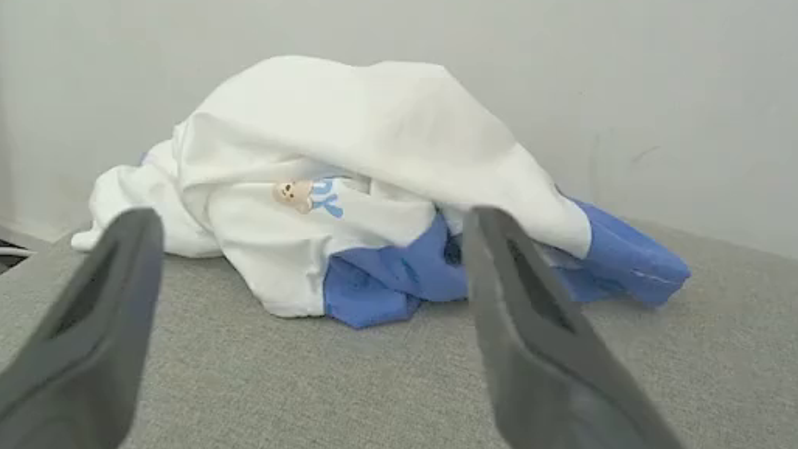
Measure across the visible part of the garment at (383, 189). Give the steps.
True span ~ 13.7 cm
Edge pixels: (376, 323), (391, 62)
Apparent span = sqrt((391 - 376)**2 + (323 - 62)**2) = 261 px
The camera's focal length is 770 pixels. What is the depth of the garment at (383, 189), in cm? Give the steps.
Depth = focal length * true span / apparent span = 770 * 13.7 / 261 = 40.4 cm
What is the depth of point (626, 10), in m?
0.638
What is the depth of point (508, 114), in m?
0.711
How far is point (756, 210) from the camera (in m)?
0.644
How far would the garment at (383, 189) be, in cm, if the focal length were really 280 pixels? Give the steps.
Depth = focal length * true span / apparent span = 280 * 13.7 / 261 = 14.7 cm
